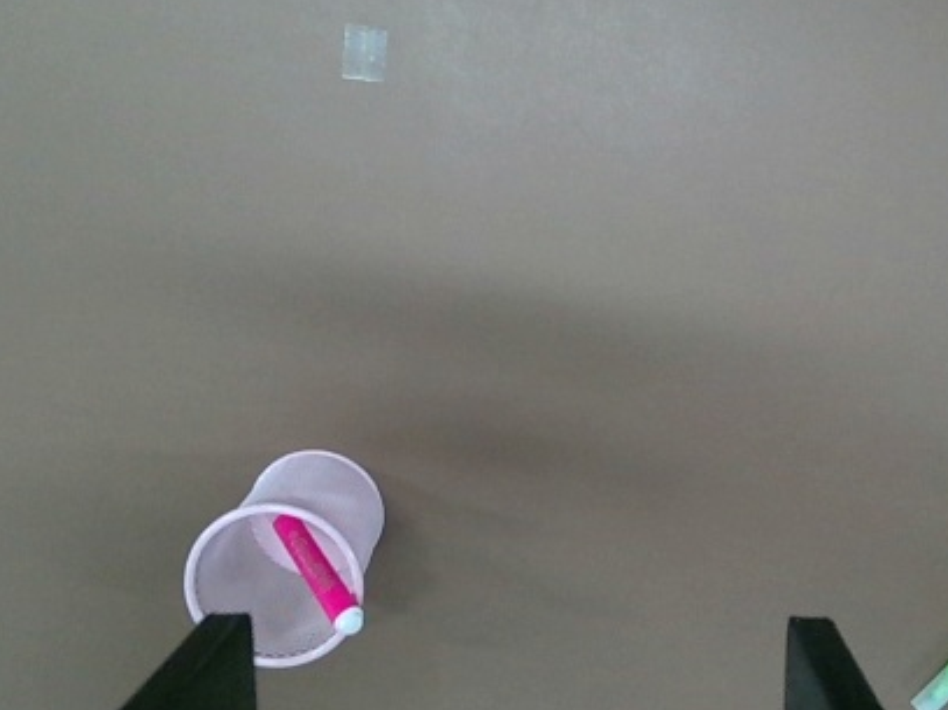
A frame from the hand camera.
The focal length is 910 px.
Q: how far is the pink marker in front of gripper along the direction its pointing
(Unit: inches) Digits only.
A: 11.3
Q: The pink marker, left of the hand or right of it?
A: left
